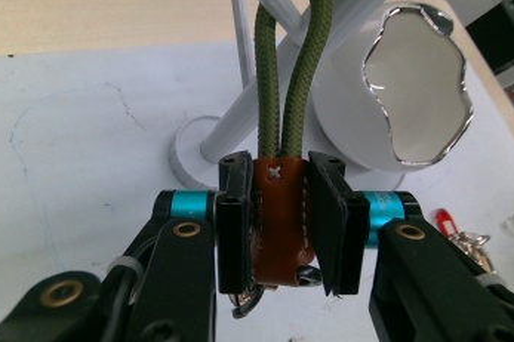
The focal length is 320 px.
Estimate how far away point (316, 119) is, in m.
0.292
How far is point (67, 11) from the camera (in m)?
0.258
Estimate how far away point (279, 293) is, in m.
0.232
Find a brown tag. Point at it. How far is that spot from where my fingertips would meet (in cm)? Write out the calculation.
Where the fingertips would meet: at (274, 185), depth ≈ 11.4 cm
Brown tag: at (283, 252), depth ≈ 9.4 cm
Forward = object depth - fingertip depth = 9.4 - 11.4 = -2.0 cm
Right of the fingertips ≈ 0.1 cm
Down from the fingertips ≈ 1.8 cm
Total distance = sqrt(forward^2 + right^2 + down^2) = sqrt((-2.0)^2 + 0.1^2 + 1.8^2) = 2.7 cm
